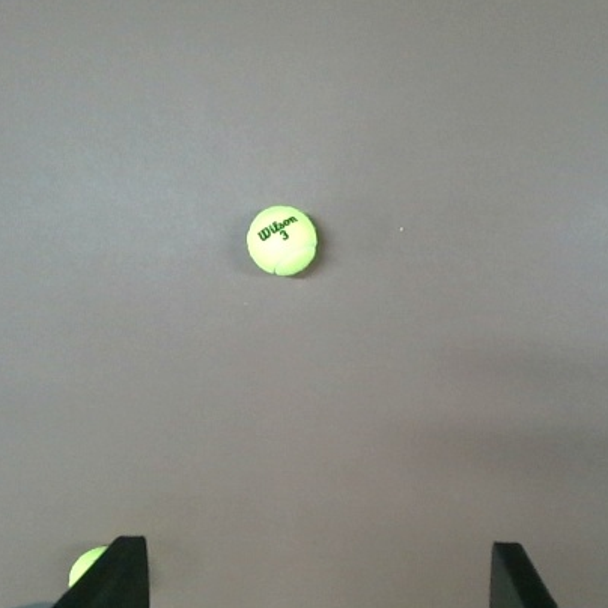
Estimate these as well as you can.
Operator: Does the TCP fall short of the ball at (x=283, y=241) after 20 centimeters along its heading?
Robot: yep
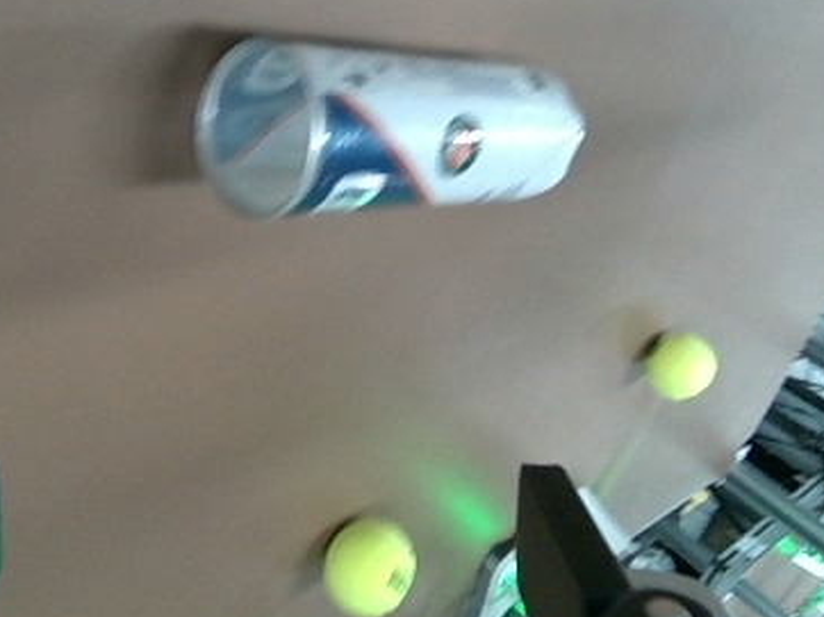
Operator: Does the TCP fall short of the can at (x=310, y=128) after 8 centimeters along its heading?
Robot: yep
